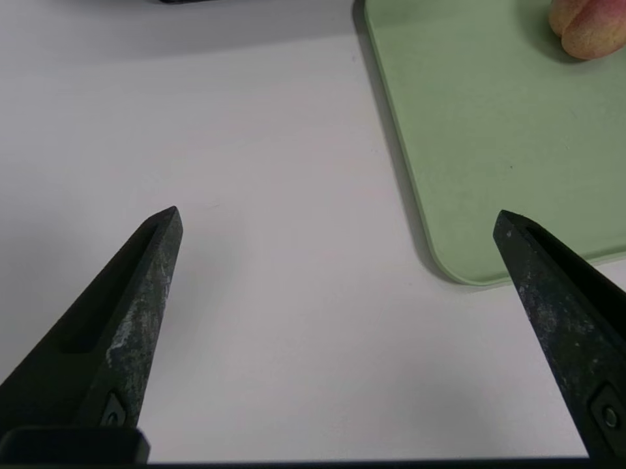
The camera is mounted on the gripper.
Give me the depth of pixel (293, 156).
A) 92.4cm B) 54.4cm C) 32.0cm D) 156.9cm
C)
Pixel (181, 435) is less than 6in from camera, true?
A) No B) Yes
A)
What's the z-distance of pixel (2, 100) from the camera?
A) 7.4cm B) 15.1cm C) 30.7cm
C)
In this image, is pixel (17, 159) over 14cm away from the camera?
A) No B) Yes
B)
